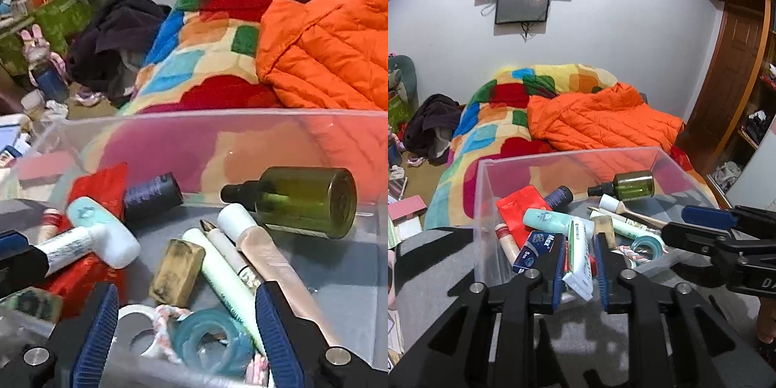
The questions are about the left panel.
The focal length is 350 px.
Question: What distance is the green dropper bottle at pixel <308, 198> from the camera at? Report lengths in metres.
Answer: The green dropper bottle at pixel <308, 198> lies at roughly 0.183 m from the camera.

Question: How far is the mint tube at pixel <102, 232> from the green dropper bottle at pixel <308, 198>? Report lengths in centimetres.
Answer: The Euclidean distance from the mint tube at pixel <102, 232> to the green dropper bottle at pixel <308, 198> measures 12.1 cm.

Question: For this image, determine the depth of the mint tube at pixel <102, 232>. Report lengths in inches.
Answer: Seen from the camera, the mint tube at pixel <102, 232> lies at a depth of 8.0 in.

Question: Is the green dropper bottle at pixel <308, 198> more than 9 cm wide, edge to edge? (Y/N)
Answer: N.

